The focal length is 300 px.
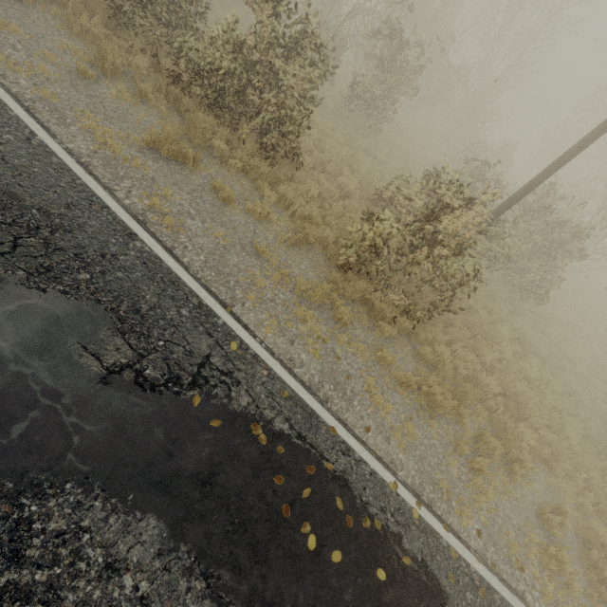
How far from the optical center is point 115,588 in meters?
2.75

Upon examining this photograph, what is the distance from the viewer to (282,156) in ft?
26.7

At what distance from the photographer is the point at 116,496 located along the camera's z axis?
3092mm

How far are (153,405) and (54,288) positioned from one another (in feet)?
6.48

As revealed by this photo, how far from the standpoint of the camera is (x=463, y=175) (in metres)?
12.7

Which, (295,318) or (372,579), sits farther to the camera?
(295,318)

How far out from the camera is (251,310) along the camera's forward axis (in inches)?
218

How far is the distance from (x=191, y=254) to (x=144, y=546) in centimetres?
419

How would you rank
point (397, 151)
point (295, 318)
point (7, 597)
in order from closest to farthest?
point (7, 597)
point (295, 318)
point (397, 151)

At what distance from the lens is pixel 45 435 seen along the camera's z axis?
10.1ft

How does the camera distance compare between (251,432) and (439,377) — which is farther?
(439,377)

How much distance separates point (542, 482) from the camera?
7.07m

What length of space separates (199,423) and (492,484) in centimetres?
599

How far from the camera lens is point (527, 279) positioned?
37.8 feet

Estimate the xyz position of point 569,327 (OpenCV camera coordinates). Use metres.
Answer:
(11.97, 1.09, 13.66)

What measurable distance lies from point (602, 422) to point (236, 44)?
49.6 ft

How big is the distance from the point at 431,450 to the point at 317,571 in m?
3.26

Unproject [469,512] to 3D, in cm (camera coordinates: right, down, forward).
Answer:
(302, 381, 554)

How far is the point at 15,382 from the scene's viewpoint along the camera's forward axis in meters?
3.18

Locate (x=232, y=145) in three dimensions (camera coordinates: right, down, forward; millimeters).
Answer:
(-1868, -4175, 8023)

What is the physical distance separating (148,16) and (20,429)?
10.0 metres

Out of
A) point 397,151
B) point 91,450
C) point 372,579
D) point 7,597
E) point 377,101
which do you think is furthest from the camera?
point 397,151
